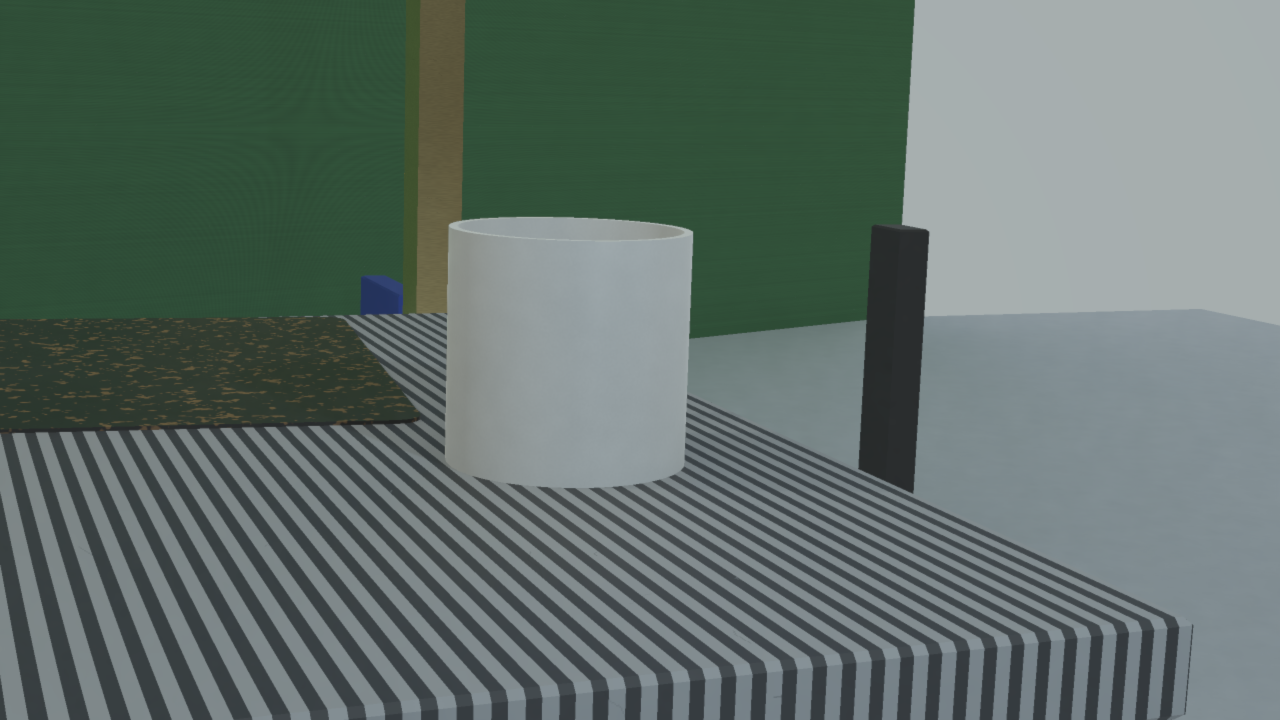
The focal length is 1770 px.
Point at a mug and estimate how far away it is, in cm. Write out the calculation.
Location: (567, 350)
Endpoints: (447, 350), (687, 354)
Span in the image = sqrt((687 - 447)^2 + (354 - 350)^2) = 240 px
Real span: about 8.1 cm
Distance = focal length * real span / span in the image = 1770 * 8.1 / 240 = 59.7 cm
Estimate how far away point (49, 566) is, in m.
0.475
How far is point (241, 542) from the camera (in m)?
0.504
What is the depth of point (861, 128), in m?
5.845
